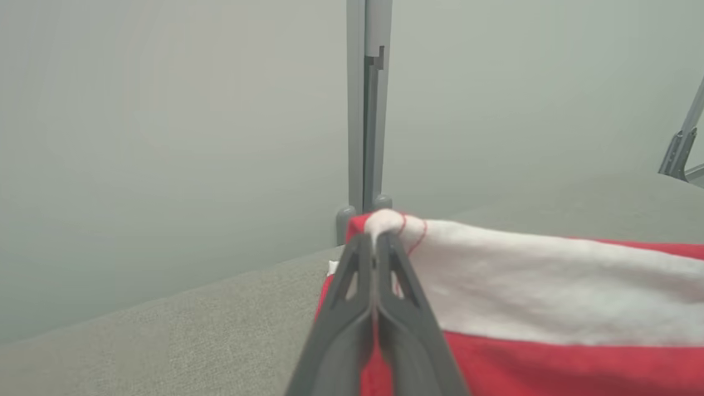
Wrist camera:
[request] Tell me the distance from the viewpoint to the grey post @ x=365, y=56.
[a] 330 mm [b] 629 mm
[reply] b
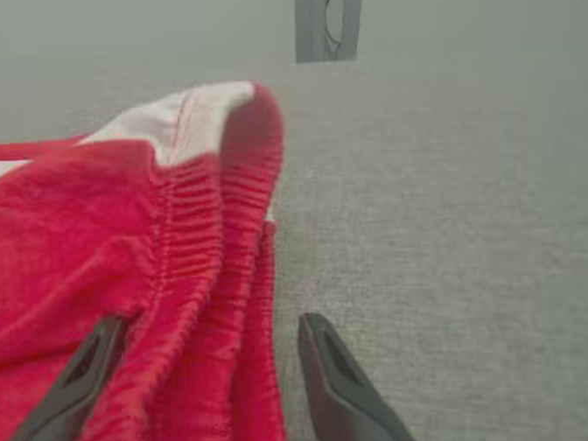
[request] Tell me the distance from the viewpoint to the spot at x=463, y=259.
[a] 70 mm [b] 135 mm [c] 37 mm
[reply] b
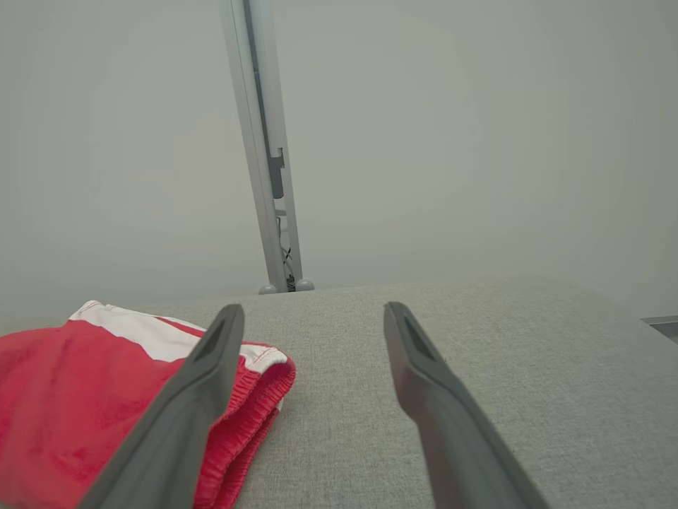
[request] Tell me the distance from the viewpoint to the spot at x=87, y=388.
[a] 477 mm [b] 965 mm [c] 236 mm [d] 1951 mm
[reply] c
